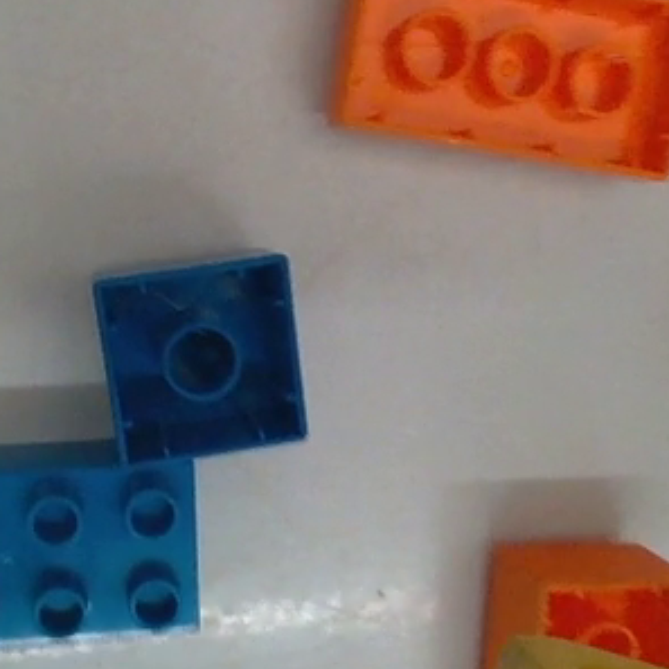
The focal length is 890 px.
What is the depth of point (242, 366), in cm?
14.9
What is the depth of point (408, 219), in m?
0.170
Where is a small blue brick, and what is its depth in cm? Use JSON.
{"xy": [46, 541], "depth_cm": 14.7}
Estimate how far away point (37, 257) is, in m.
0.160
